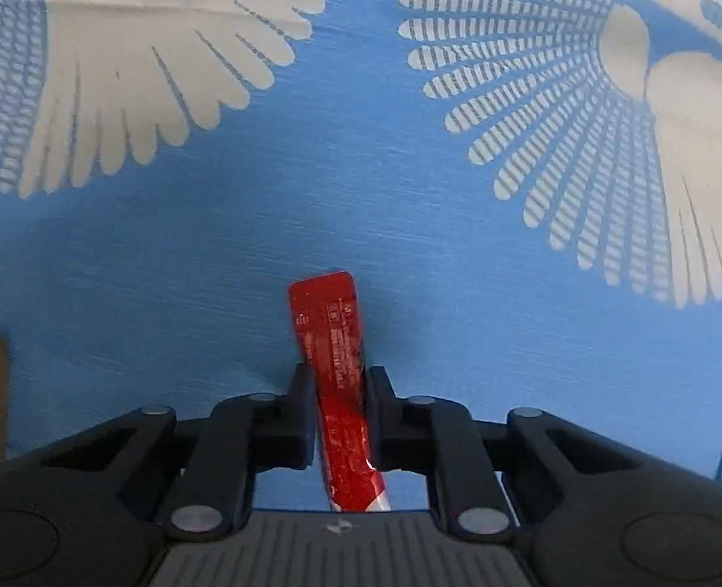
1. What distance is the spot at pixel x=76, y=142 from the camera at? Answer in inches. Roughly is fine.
7 in
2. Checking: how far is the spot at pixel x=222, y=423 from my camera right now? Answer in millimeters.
90 mm
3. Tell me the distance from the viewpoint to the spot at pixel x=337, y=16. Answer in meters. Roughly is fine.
0.18 m
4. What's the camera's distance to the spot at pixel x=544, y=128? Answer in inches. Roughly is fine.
7 in
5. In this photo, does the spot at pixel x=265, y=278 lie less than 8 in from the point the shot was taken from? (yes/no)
Yes
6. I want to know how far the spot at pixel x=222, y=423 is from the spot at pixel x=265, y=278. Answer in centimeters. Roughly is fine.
8 cm
